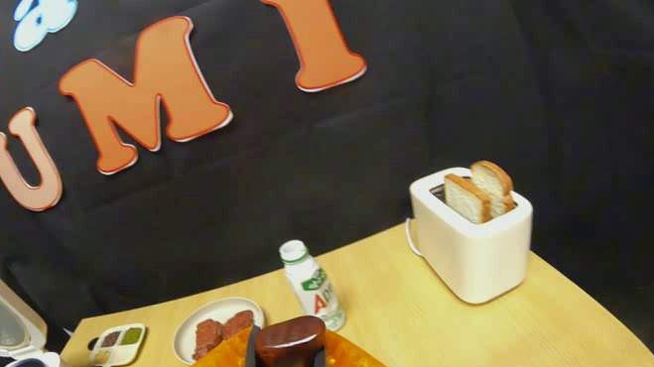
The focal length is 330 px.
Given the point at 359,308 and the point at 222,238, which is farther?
the point at 222,238

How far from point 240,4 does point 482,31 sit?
587 mm

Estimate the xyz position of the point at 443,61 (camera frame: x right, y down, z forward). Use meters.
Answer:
(0.286, -0.327, 0.673)

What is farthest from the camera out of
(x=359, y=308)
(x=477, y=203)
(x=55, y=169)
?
(x=55, y=169)

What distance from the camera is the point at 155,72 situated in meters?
0.58

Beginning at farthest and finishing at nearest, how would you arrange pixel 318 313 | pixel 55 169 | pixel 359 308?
pixel 55 169, pixel 359 308, pixel 318 313

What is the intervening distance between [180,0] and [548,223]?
1218mm

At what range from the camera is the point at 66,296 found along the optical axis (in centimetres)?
74.1

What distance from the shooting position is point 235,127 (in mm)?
670

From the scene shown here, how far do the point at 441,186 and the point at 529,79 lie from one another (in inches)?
20.57

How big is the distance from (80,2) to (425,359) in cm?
106.5

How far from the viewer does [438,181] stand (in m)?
0.54

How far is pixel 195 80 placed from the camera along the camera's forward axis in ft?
1.99

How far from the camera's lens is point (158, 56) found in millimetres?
565

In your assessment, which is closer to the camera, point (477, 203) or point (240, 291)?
point (477, 203)

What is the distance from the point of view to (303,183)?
0.74 meters

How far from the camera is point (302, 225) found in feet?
2.58

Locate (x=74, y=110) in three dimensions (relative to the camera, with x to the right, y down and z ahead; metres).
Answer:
(-0.591, -0.207, 0.563)

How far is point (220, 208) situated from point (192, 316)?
0.985ft

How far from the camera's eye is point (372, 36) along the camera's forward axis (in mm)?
642

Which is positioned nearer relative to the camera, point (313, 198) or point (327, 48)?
point (327, 48)

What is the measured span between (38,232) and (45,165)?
267 millimetres

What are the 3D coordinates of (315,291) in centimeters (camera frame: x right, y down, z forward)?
(-1.4, 17.5, 43.2)
